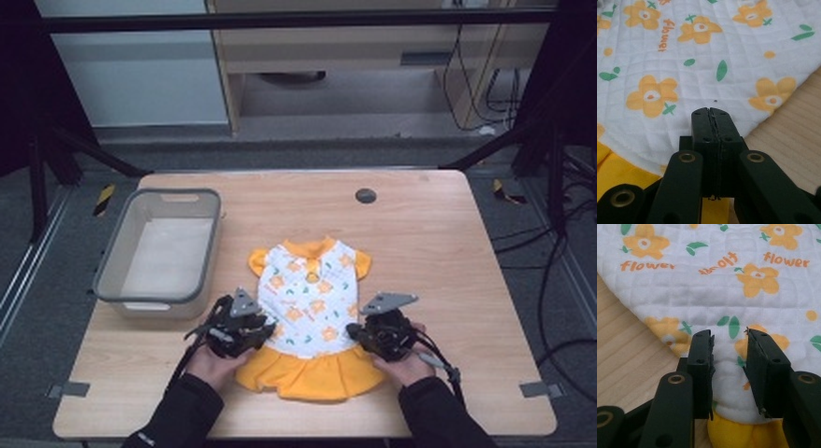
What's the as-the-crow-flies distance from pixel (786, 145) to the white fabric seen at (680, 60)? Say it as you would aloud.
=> Seventy-eight millimetres.
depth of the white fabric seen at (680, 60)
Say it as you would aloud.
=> One hundred twenty-one millimetres.
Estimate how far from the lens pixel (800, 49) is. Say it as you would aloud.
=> One hundred twenty-seven millimetres.
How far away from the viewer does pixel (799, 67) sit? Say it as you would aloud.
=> One hundred twenty-one millimetres.
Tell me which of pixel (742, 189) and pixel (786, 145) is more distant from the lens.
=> Pixel (786, 145).
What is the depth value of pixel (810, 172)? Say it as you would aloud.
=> One hundred eleven millimetres.
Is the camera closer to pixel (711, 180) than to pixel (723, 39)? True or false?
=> True.
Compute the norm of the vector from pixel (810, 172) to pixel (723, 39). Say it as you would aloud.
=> Ninety-four millimetres.
